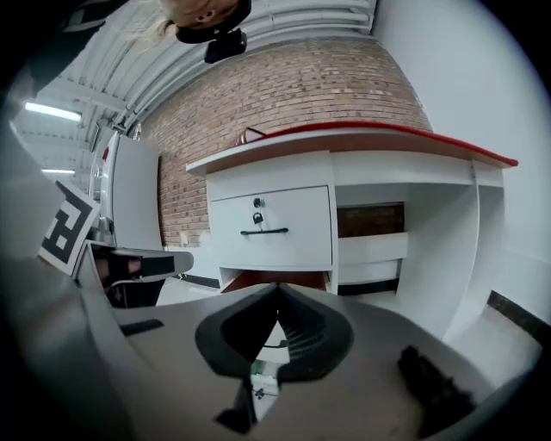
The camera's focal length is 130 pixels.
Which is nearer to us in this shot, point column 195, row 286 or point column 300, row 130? point column 300, row 130
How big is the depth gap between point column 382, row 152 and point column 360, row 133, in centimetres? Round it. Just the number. 5
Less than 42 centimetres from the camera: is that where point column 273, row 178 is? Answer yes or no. Yes.
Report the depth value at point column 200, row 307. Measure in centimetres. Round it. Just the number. 5
